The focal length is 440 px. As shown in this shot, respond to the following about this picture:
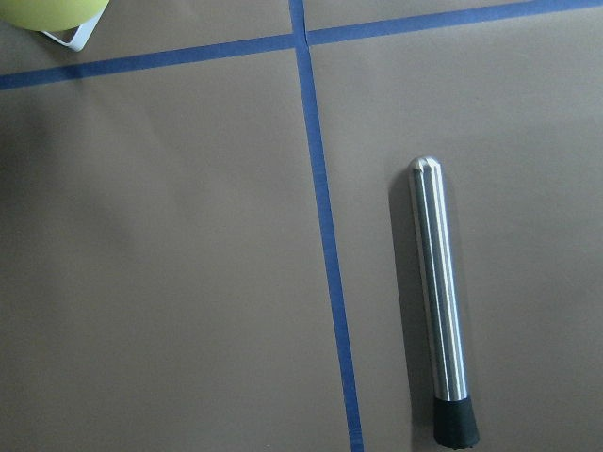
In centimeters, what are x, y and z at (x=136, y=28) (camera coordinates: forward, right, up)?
(30.1, -11.4, 13.8)

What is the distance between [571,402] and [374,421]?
154mm

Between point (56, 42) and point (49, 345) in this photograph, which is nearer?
point (56, 42)

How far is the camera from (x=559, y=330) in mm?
332

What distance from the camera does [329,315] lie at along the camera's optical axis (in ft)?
1.069

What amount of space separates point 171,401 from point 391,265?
0.194 metres

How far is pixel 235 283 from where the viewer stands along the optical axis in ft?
1.055

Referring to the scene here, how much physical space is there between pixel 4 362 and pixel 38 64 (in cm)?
21.7

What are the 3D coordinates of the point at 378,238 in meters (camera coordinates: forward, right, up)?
(0.321, 0.056, -0.007)

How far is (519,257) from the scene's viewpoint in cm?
32.5

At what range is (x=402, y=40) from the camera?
0.307 metres

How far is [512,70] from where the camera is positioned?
0.311 m

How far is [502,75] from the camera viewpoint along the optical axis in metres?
0.311

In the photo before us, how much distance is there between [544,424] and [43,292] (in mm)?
391

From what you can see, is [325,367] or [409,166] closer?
[409,166]

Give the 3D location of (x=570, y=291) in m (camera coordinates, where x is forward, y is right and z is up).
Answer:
(0.329, 0.202, -0.047)

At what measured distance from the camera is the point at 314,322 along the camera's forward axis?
1.069ft

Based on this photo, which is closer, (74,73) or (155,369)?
(74,73)

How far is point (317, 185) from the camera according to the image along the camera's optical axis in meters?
0.316

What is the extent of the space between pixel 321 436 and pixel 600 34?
358 millimetres

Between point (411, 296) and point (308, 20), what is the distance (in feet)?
0.691
